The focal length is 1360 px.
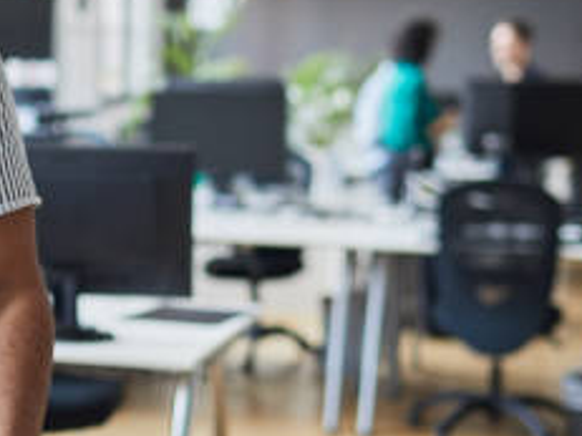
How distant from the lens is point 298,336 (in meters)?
6.46

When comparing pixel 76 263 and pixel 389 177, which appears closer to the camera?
pixel 76 263

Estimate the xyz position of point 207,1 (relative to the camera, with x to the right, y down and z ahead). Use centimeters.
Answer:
(-89, -234, 1459)

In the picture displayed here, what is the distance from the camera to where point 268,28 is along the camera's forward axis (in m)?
14.7

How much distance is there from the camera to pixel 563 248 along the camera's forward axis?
17.8ft

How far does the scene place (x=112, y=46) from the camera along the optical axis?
13.3 meters

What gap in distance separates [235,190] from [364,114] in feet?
3.06

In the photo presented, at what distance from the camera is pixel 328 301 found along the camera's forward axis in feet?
20.1

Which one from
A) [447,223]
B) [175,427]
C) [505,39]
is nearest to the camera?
[175,427]

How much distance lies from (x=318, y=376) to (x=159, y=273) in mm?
3037

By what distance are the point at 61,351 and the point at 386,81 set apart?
3.86 m

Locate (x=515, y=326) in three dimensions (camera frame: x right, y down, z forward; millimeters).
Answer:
(830, 402, 5192)

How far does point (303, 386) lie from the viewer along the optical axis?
19.9ft

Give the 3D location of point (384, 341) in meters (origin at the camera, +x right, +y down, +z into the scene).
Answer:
(0.40, 0.54, 6.00)

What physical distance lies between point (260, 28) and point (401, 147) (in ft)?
27.4

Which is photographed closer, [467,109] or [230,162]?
[230,162]

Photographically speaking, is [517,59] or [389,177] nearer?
[389,177]

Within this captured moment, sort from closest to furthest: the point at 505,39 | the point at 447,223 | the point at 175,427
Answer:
the point at 175,427
the point at 447,223
the point at 505,39

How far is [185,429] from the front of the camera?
304 centimetres

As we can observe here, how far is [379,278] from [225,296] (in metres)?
2.54

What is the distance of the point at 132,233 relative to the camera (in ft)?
10.7

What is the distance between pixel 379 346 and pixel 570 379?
791 millimetres

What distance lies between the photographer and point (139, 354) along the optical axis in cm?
310
